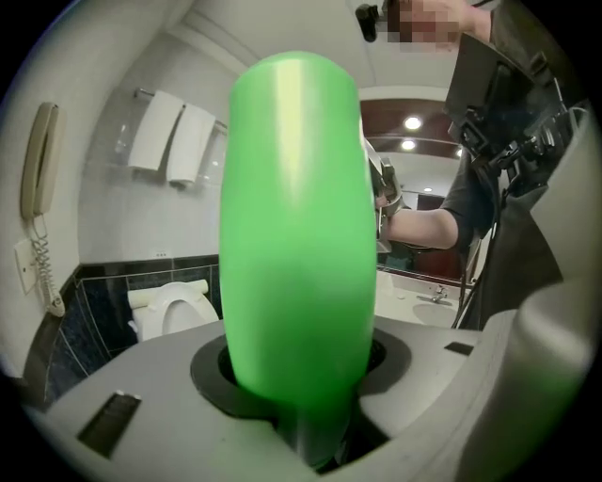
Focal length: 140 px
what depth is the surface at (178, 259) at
approximately 604 millimetres
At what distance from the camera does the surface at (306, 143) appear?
approximately 46 millimetres
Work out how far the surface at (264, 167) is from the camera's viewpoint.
approximately 46 millimetres
